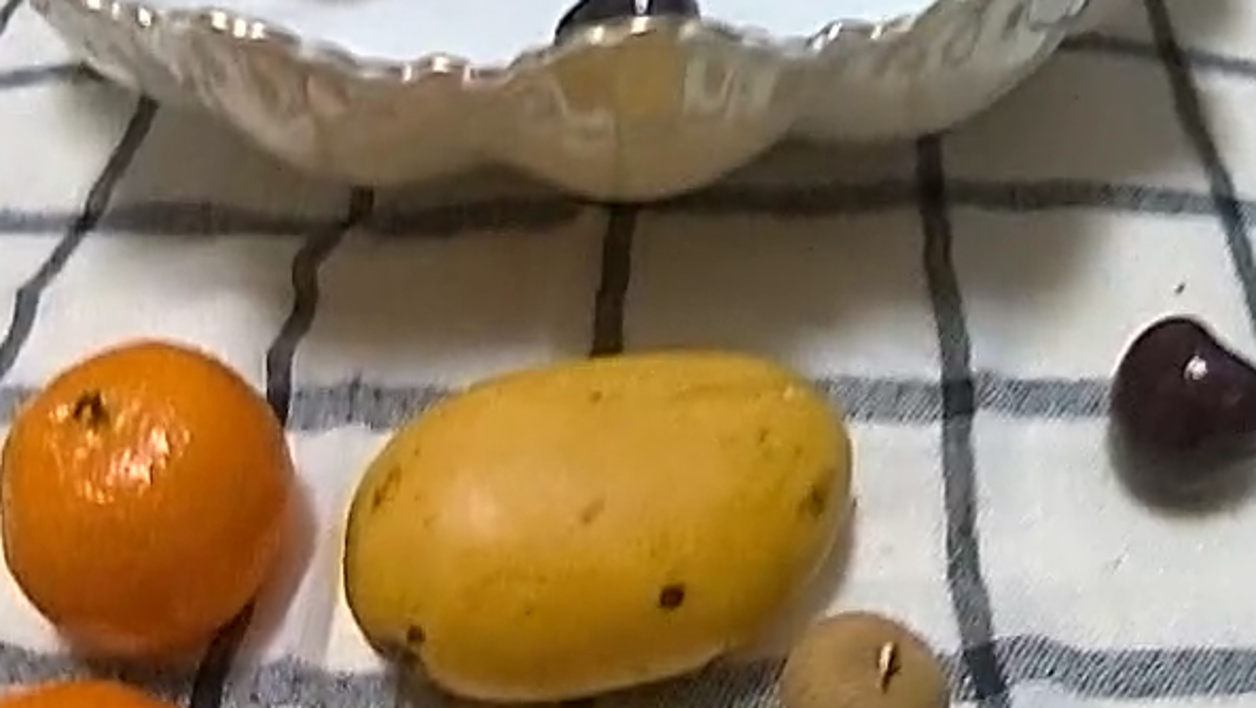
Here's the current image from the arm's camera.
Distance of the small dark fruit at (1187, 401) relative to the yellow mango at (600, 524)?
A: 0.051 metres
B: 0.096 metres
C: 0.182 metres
B
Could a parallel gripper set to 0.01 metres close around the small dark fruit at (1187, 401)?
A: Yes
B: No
B
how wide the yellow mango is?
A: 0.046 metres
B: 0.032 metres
A
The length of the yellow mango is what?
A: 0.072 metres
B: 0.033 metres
A
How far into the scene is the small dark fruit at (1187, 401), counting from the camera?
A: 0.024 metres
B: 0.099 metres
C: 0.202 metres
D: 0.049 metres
C
